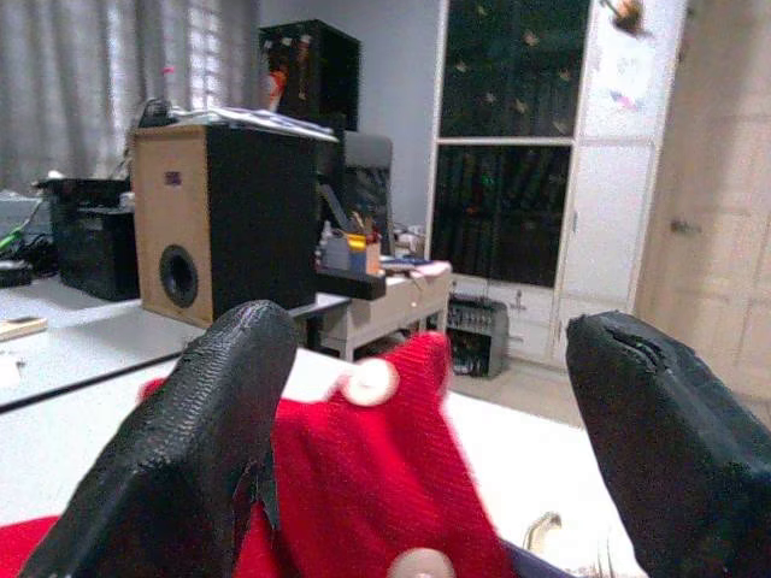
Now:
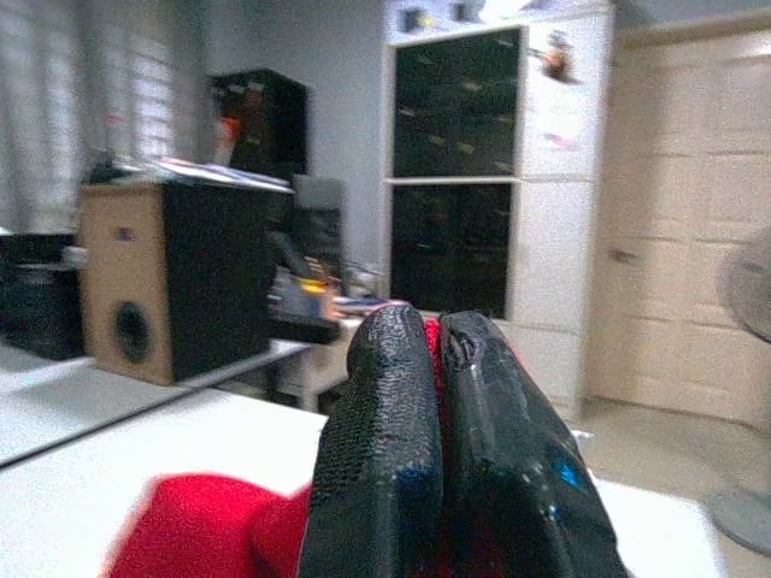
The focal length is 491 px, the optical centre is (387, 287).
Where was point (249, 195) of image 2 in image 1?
[294, 142]
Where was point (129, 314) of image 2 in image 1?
[176, 258]
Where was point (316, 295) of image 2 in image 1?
[362, 251]
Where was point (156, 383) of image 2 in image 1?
[199, 326]
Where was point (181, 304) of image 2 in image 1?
[225, 250]
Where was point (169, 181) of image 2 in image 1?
[214, 123]
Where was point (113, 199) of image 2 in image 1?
[161, 142]
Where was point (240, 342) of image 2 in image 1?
[282, 292]
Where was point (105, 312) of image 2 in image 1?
[153, 256]
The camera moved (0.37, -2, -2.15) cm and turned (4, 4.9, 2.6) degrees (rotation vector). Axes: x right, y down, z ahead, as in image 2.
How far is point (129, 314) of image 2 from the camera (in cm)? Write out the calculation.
Same point in image 1: (176, 258)
Lens distortion: small
Corrected for the turn = (176, 258) rotated by (-4, -4.9, -2.6) degrees = (124, 303)
Shift in y = 303 − 314 = -11 px
Pixels from centre = 303 − 287 = 16 px
Depth = (focal length × move down − pixels from centre × move ahead) ÷ shift = (491 × (-2) − 16 × (-2.15)) ÷ (-11) = (-982 − (-34.4)) ÷ (-11) = -947.6 ÷ (-11) = 86.1 cm
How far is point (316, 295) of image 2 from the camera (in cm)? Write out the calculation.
Same point in image 1: (362, 251)
Lens distortion: small
Corrected for the turn = (362, 251) rotated by (-4, -4.9, -2.6) degrees = (319, 287)
Shift in y = 287 − 295 = -8 px, too small to triangulate
Depth by eye ≈ 120.7 cm
